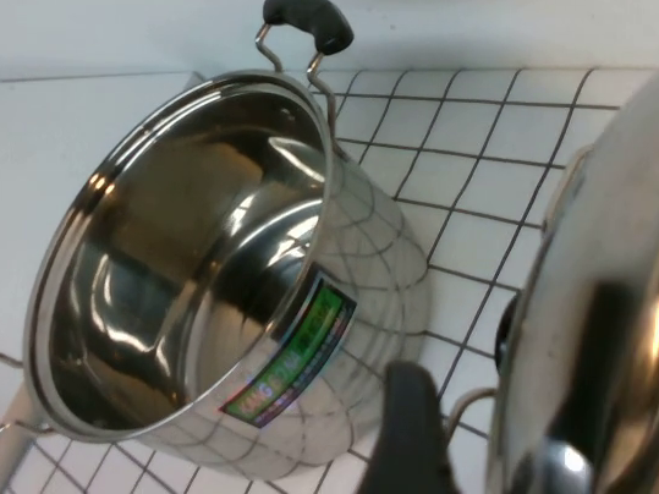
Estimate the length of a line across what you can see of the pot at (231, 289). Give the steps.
Actual span ≈ 24.1 cm
Edges: (91, 178), (354, 440)
Span in pixels = √((354 - 91)² + (440 - 178)²) = 371 px
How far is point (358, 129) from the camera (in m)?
0.569
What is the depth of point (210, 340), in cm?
52.7
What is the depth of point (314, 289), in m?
0.350
